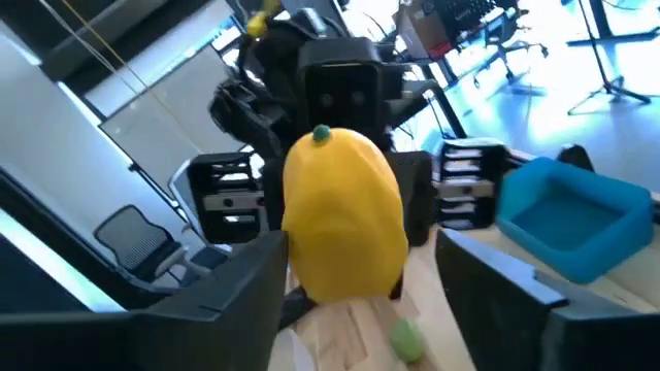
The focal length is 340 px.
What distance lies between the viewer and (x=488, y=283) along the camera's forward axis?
0.249ft

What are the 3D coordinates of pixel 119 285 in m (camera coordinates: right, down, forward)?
(-0.392, 0.181, 0.595)

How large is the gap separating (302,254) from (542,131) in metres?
2.57

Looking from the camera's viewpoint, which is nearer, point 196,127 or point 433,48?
point 433,48

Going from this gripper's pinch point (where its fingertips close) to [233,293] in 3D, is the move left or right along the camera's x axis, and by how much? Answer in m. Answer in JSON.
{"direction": "left", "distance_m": 0.030}

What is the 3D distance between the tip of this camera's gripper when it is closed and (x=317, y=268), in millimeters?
19

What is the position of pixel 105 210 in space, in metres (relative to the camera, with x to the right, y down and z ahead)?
(-2.302, 0.249, 3.296)

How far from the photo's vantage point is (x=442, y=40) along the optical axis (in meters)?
2.22

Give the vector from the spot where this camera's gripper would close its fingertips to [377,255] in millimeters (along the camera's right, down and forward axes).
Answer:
(3, 4, 0)

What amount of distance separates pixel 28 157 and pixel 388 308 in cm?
389.7

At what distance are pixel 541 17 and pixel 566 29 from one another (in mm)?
330

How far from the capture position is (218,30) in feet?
10.99

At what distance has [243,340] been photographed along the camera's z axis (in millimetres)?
66

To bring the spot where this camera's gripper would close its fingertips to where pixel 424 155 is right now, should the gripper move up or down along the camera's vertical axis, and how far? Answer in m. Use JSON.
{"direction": "up", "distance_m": 0.035}

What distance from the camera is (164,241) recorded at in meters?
3.24

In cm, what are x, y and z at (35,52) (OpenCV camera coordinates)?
(-286.0, -127.1, 313.6)

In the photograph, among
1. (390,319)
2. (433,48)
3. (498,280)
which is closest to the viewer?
(498,280)

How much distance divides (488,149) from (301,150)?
0.428 ft

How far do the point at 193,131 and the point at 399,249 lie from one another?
3272 millimetres

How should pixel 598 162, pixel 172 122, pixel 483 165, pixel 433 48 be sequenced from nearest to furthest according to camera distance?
1. pixel 483 165
2. pixel 598 162
3. pixel 433 48
4. pixel 172 122

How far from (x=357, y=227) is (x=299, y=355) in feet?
1.57

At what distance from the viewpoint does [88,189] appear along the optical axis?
10.593 feet

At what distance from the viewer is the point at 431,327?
1.571ft

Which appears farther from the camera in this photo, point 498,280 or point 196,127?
point 196,127

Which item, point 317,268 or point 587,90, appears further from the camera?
point 587,90

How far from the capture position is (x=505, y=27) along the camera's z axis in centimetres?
313.6

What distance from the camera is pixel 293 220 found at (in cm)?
10.5
